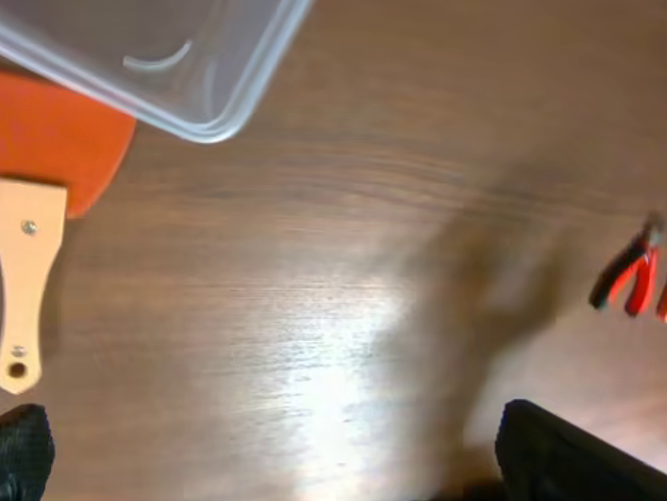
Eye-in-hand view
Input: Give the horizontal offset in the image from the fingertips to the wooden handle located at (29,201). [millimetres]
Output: Left by 130 millimetres
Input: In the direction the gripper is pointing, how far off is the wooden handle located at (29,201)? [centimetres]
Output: 16.4 centimetres
